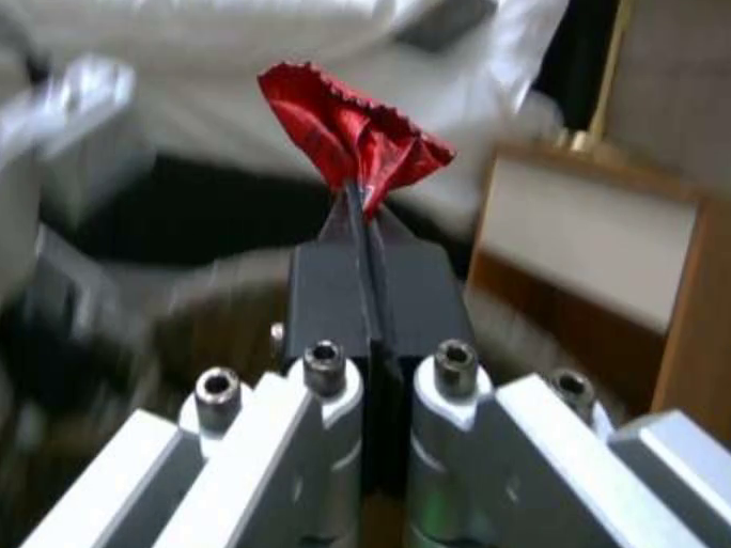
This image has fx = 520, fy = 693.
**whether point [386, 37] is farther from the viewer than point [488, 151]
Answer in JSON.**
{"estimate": false}

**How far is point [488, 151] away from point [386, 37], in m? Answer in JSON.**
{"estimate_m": 0.283}

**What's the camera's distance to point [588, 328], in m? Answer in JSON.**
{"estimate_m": 1.134}

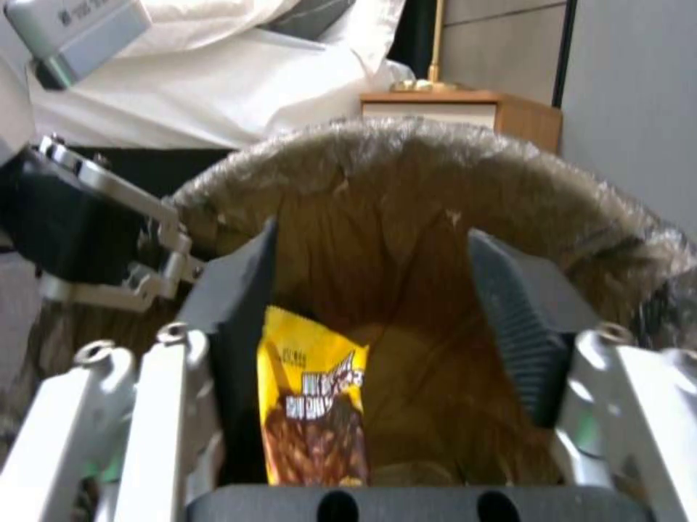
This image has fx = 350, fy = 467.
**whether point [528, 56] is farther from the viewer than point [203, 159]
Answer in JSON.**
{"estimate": true}

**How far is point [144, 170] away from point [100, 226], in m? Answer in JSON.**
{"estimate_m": 0.601}

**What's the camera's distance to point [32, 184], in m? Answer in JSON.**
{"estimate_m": 0.155}

